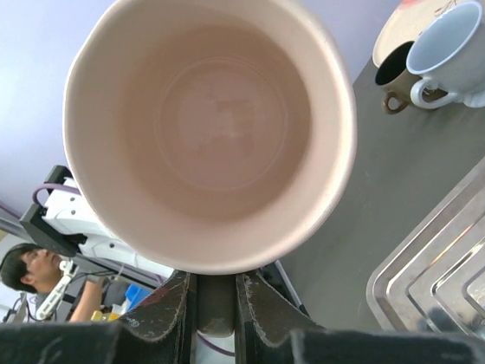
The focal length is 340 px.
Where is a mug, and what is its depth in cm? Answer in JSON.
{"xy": [210, 120], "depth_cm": 14.1}
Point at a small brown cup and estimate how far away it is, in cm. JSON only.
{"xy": [397, 93], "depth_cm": 44.7}
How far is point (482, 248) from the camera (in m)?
0.33
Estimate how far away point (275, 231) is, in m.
0.12
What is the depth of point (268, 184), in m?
0.14
